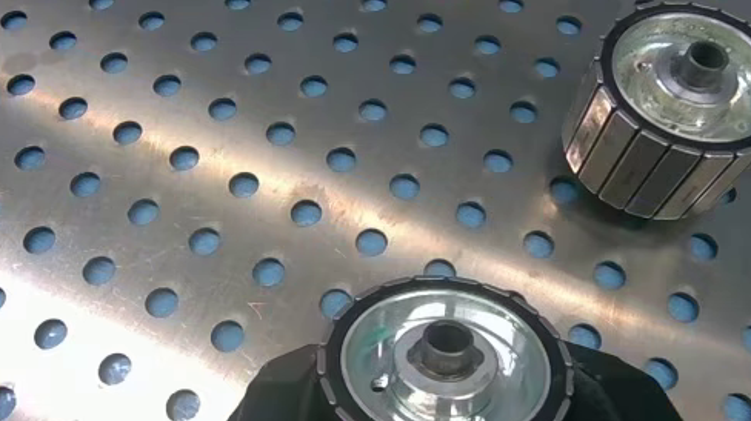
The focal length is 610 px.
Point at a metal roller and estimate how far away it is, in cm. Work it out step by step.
Position in the image: (687, 91)
Opposite edges: (629, 212), (728, 15)
Apparent size = sqrt((728 - 629)**2 + (212 - 15)**2) = 220 px
Actual size ~ 4.3 cm
Depth = focal length * actual size / apparent size = 610 * 4.3 / 220 = 11.9 cm
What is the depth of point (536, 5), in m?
0.165
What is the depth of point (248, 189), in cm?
13.7
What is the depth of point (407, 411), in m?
0.083
